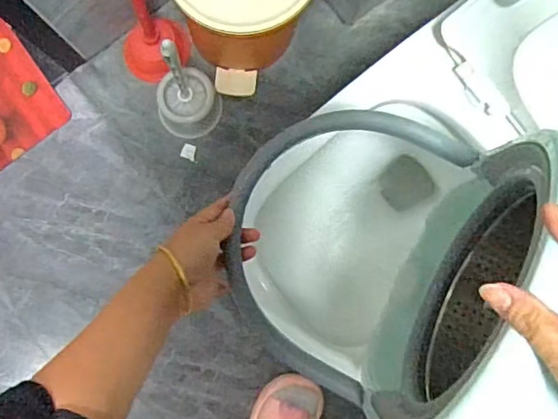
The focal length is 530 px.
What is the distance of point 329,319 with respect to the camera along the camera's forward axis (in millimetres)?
869

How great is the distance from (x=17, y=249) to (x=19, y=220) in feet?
0.21

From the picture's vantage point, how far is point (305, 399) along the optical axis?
1.09 meters

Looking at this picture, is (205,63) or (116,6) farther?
(205,63)

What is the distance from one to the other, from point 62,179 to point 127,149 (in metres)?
0.17

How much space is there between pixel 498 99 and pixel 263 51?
538 mm

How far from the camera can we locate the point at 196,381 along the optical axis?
3.752 feet

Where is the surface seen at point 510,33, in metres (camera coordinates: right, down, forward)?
(0.265, -0.207, 0.654)

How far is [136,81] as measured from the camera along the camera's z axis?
113.7 centimetres

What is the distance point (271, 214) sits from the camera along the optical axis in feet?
2.66

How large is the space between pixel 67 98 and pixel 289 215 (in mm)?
613

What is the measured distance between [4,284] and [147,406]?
0.41 metres

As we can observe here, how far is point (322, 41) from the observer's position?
117.6 cm

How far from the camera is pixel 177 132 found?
1119 millimetres

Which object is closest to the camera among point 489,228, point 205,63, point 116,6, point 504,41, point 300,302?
point 489,228

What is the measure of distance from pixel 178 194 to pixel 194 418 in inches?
18.39

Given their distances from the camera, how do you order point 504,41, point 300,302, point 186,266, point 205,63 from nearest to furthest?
point 186,266 → point 504,41 → point 300,302 → point 205,63

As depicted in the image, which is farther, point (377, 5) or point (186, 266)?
point (377, 5)

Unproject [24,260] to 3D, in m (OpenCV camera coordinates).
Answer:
(-0.562, 0.113, 1.123)

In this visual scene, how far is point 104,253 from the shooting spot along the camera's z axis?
1134mm

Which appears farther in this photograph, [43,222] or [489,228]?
[43,222]

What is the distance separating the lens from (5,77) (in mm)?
1092

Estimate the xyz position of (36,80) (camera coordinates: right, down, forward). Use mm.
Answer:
(-538, -286, 1102)
